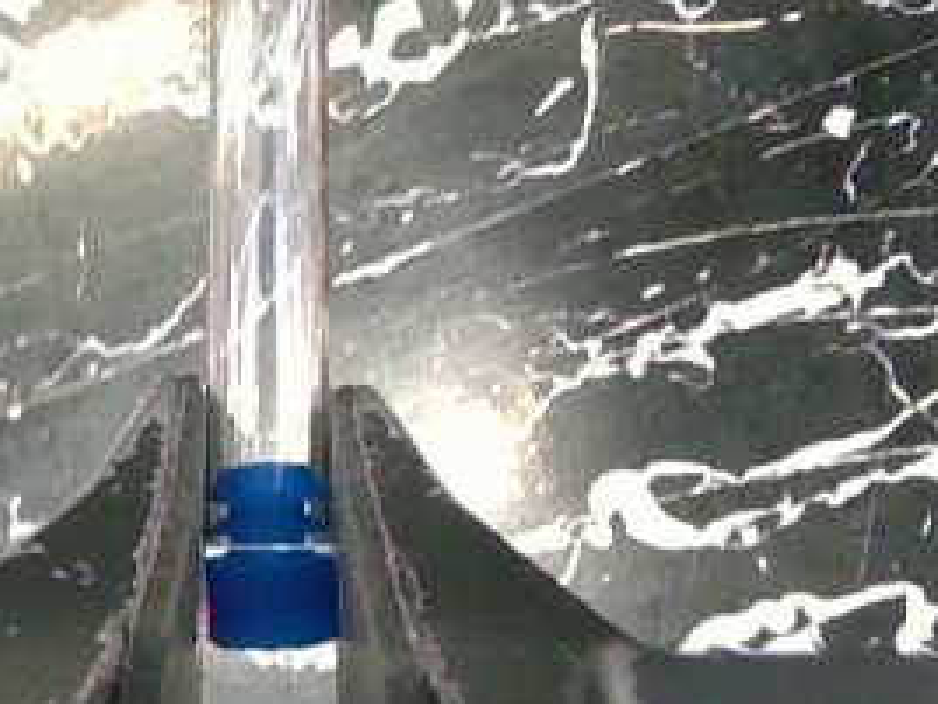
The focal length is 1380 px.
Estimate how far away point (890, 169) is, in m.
0.309
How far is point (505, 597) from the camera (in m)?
0.086
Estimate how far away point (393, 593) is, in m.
0.088
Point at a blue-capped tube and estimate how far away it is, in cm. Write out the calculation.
Position in the image: (267, 576)
Endpoints: (211, 234), (327, 234)
Size in pixels = 327 − 211 = 116 px
True size ≈ 1.1 cm
Distance from the camera = focal length × true size ÷ size in pixels = 1380 × 1.1 ÷ 116 = 13.1 cm
